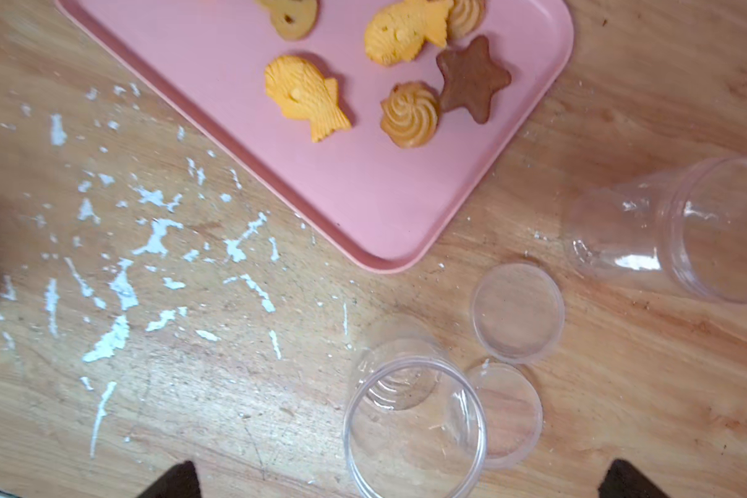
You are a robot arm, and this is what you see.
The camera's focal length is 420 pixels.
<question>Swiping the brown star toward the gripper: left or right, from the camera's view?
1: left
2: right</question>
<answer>1: left</answer>
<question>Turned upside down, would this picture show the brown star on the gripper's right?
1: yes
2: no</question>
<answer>2: no</answer>
